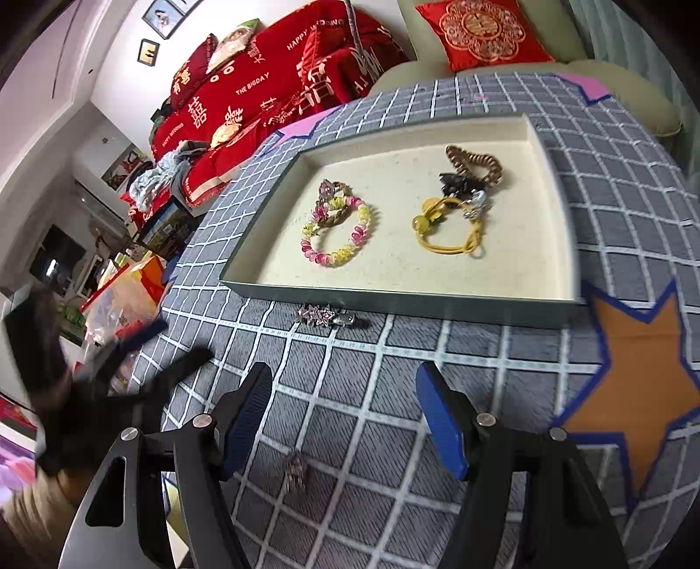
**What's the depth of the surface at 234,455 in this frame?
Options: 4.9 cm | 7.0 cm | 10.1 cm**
7.0 cm

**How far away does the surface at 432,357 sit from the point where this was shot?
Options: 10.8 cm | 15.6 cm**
15.6 cm

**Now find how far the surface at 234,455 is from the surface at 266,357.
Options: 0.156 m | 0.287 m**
0.156 m

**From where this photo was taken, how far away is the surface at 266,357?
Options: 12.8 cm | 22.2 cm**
22.2 cm

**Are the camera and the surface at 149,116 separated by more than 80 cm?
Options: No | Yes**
Yes

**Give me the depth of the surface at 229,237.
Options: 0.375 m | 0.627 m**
0.375 m

